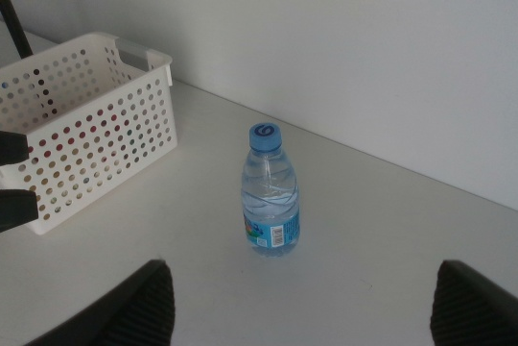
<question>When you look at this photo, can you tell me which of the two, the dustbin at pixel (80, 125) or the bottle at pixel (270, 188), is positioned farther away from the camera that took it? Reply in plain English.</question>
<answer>The dustbin sits farther back.</answer>
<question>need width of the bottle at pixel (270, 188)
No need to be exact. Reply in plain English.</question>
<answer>Just about 59 mm.</answer>
